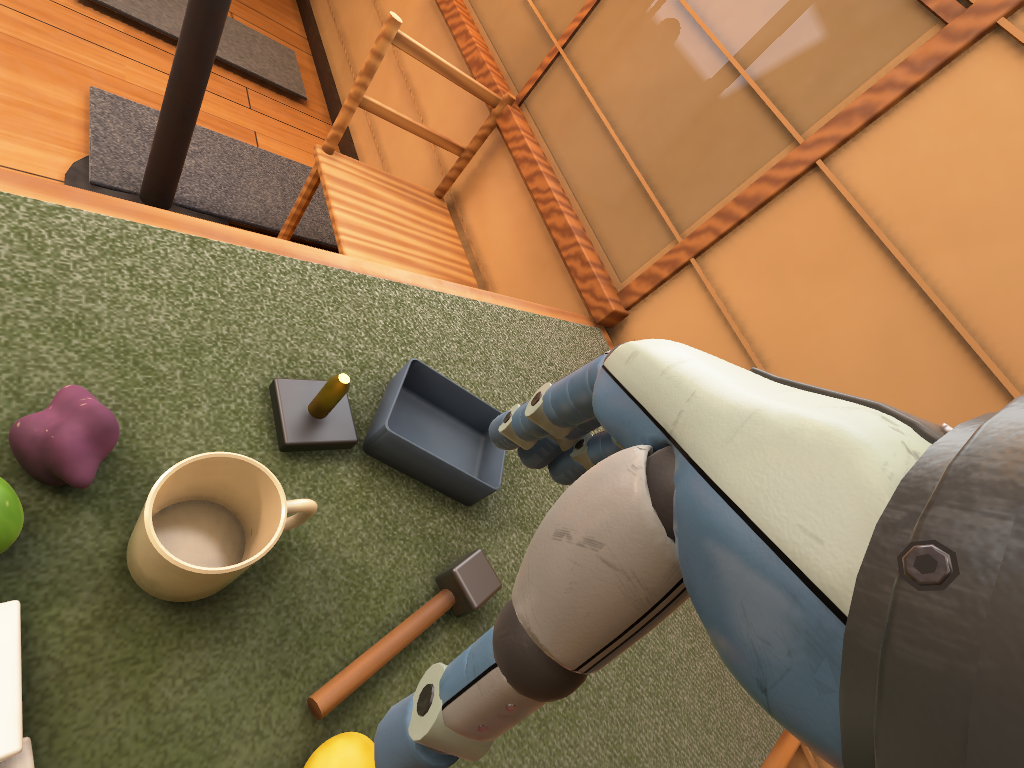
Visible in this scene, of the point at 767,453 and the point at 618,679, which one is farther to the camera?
the point at 618,679

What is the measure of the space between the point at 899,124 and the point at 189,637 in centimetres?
117.5

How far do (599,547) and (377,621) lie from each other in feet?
1.52

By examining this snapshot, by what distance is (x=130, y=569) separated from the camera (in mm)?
360

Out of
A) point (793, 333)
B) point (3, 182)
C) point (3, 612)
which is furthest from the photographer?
point (793, 333)

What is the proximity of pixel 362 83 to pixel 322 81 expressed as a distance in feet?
5.02

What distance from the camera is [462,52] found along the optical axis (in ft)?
5.08

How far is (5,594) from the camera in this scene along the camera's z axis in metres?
0.32

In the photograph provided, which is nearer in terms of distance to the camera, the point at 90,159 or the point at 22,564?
the point at 22,564

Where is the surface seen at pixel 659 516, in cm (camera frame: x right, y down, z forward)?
(2.2, 2.0, 7.3)

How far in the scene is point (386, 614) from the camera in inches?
18.67

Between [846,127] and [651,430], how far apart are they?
41.36 inches

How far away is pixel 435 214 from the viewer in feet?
5.05

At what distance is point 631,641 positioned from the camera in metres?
0.08

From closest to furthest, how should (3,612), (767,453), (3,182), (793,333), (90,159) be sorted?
(767,453), (3,612), (3,182), (793,333), (90,159)

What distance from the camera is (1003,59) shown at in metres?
0.72

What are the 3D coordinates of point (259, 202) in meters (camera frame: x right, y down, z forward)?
(-0.884, -0.635, 1.690)

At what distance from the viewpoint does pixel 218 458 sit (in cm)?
36.6

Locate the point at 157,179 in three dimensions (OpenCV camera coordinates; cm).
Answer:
(-98.9, -57.0, 134.7)

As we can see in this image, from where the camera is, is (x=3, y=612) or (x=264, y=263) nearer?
(x=3, y=612)

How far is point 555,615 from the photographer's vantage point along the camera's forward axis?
78mm

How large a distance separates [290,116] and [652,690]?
96.76 inches

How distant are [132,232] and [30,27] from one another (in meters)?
1.75
